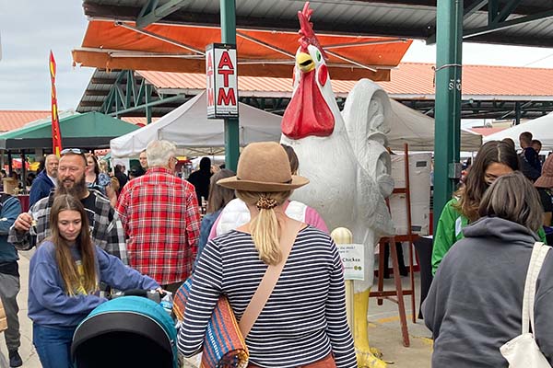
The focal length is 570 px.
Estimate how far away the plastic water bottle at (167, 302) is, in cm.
299.2
